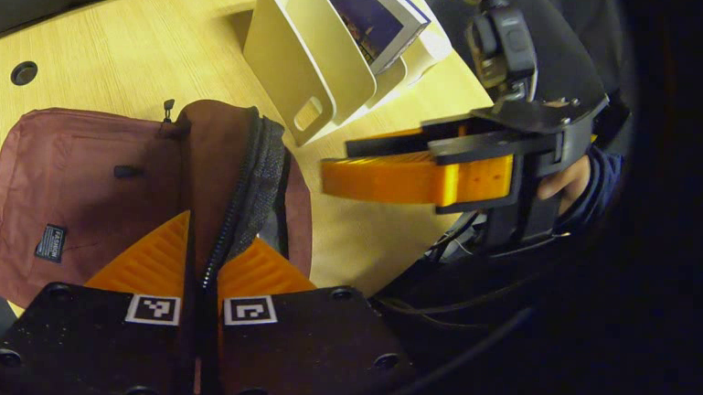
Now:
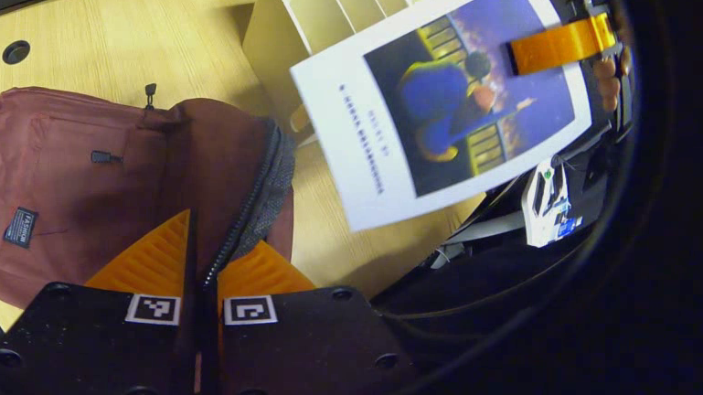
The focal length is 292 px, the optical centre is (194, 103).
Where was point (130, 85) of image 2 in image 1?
[141, 99]
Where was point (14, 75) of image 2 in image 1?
[25, 96]
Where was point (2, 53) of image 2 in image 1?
[10, 75]
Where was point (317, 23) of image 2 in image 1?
[313, 26]
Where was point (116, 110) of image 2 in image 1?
[134, 125]
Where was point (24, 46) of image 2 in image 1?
[31, 66]
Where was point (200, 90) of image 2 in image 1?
[208, 98]
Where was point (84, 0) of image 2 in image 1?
[85, 18]
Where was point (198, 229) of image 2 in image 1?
on the gripper
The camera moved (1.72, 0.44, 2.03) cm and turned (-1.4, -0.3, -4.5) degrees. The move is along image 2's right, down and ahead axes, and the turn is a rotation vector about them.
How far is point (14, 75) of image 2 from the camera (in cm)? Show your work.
In image 1: (25, 96)
Lens distortion: too large to triangulate
Depth ≈ 43.7 cm
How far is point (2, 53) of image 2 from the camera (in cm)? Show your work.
In image 1: (10, 75)
Lens distortion: too large to triangulate
Depth ≈ 45.7 cm
